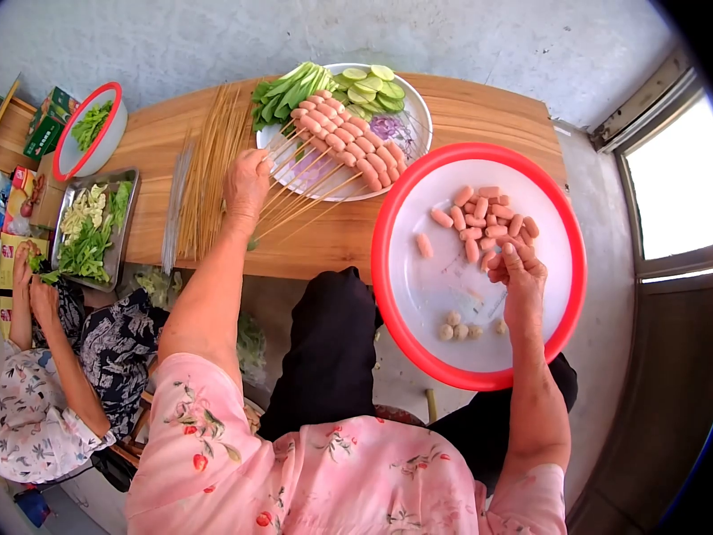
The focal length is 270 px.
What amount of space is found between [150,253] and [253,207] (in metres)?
0.377

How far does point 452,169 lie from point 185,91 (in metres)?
1.033

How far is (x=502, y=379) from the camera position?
0.350m

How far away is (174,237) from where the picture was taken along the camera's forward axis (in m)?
0.506

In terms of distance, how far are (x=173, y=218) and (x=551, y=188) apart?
2.487 ft

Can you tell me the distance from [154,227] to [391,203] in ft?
1.797

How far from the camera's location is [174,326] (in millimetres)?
233

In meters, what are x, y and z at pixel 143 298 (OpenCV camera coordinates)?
(-0.402, 0.061, 0.403)

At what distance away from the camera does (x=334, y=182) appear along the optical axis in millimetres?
484

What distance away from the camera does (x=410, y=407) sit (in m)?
0.733

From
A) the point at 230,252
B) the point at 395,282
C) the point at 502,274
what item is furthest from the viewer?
the point at 395,282

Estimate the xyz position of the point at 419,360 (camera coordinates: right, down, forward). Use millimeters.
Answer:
(87, 124, 346)

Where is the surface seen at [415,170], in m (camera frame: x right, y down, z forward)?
(0.087, -0.136, 0.368)

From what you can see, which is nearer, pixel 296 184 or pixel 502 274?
pixel 502 274

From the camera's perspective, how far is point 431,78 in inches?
19.99

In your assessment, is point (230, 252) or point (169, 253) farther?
point (169, 253)

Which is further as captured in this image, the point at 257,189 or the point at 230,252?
the point at 257,189

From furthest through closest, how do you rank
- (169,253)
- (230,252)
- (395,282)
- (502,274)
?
(169,253)
(395,282)
(502,274)
(230,252)

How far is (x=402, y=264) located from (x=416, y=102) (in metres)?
0.353

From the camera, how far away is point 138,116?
0.557 metres

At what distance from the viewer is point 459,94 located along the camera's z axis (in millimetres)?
502

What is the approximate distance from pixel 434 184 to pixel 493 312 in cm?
25.8

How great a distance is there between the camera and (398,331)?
0.355 meters
